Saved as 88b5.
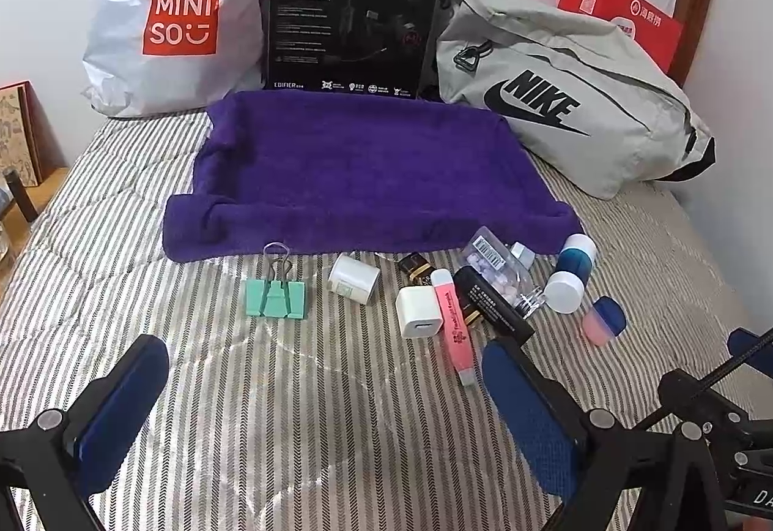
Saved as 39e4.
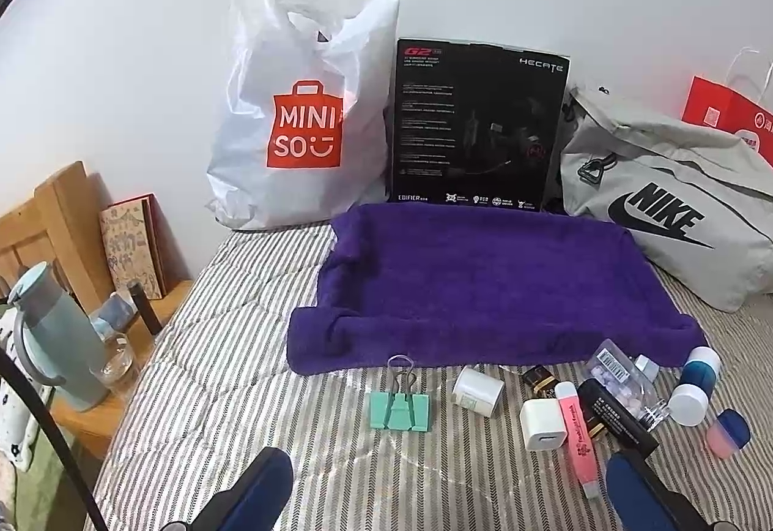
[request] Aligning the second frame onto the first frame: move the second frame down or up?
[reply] Up
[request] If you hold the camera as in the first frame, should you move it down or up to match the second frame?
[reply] Up
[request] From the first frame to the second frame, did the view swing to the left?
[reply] Yes
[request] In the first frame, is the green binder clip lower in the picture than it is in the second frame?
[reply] No
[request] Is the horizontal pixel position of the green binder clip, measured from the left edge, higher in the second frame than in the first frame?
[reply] Yes
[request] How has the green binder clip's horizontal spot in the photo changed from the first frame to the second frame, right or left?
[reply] Right
